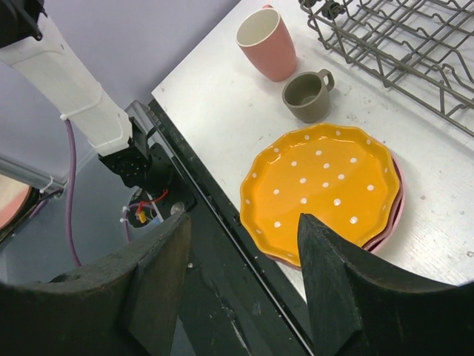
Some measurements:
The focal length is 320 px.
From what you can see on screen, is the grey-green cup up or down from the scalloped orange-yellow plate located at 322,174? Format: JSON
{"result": "up"}

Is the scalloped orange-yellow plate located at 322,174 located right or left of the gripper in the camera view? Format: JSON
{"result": "right"}

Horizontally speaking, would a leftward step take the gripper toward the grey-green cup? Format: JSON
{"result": false}

